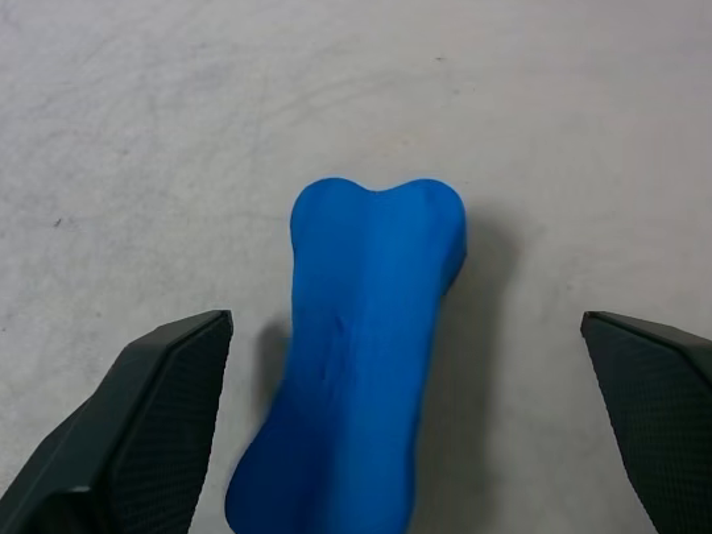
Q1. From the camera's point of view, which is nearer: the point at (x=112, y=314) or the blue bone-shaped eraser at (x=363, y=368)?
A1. The blue bone-shaped eraser at (x=363, y=368)

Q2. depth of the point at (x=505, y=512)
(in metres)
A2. 0.094 m

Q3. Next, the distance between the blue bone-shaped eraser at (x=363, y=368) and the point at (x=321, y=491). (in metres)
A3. 0.022 m

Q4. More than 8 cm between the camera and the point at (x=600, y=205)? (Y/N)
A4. Y

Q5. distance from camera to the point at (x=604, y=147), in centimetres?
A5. 12.9 cm

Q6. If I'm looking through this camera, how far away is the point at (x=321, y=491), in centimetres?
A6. 8.6 cm

